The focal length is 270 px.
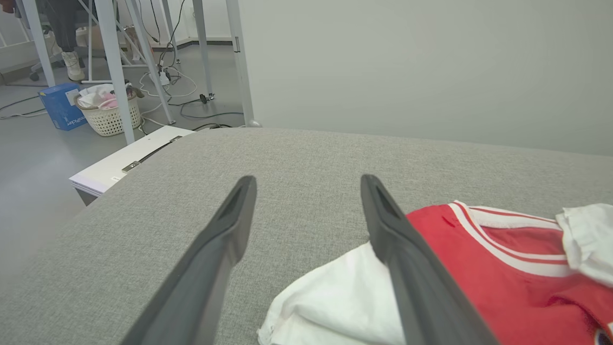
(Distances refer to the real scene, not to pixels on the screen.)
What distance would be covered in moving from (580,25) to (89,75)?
8.243 ft

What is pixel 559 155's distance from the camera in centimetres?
34.6

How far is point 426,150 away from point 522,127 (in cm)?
34.8

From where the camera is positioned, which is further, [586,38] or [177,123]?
[177,123]

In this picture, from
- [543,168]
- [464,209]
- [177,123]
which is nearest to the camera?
[464,209]

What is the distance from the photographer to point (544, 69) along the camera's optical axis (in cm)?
47.1

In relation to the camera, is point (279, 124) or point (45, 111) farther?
point (45, 111)

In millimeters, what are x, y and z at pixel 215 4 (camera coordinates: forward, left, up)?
(2405, 868, 1601)

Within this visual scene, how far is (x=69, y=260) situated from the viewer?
0.736ft

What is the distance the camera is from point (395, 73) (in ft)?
1.784

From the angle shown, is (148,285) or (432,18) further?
(432,18)

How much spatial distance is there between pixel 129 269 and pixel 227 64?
2.243m

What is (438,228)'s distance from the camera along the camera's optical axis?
22.0 centimetres

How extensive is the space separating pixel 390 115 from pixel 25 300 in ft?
2.052

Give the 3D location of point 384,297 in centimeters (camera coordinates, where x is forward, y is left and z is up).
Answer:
(17.2, -5.0, -8.0)

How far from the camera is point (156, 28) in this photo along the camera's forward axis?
2.196m

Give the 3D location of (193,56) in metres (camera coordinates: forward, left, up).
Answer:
(2.370, 1.057, 1.081)

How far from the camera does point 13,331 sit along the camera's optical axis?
6.84 inches

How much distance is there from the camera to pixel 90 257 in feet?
0.736

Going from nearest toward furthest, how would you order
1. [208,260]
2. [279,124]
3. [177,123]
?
[208,260] → [279,124] → [177,123]

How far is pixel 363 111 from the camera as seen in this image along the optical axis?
0.610 meters

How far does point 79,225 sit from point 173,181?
4.03 inches

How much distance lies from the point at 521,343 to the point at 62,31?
8.248 ft
